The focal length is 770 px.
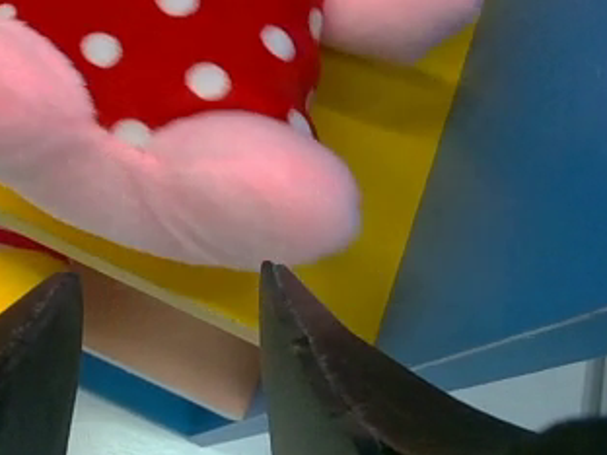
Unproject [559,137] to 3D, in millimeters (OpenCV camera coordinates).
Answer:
(54, -20, 173)

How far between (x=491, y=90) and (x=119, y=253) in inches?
4.53

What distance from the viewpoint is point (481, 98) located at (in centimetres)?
23.1

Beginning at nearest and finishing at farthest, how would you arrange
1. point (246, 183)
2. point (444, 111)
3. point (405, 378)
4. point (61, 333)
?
point (405, 378) → point (61, 333) → point (246, 183) → point (444, 111)

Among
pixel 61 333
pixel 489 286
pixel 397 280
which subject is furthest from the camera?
pixel 397 280

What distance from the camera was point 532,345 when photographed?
0.495 feet

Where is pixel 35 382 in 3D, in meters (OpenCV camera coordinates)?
(-0.036, 0.021, 0.100)

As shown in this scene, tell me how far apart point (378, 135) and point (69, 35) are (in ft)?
0.364

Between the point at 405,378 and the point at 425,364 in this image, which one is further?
the point at 425,364

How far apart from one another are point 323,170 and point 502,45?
104 mm

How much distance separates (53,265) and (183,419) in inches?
8.02

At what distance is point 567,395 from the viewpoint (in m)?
0.554

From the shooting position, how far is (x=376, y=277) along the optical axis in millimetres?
229

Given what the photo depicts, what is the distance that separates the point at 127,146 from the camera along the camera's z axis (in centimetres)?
15.9

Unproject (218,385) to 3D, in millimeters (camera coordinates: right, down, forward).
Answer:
(-37, 69, 338)

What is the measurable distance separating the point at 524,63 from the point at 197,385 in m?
0.197

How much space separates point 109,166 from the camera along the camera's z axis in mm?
158

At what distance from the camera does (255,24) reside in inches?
6.91

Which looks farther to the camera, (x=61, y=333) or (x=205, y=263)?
(x=205, y=263)

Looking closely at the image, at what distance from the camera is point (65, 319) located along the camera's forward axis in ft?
0.400

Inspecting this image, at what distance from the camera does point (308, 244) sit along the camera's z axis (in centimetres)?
15.9

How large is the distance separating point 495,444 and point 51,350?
0.068 metres

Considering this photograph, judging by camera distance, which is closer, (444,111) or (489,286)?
(489,286)
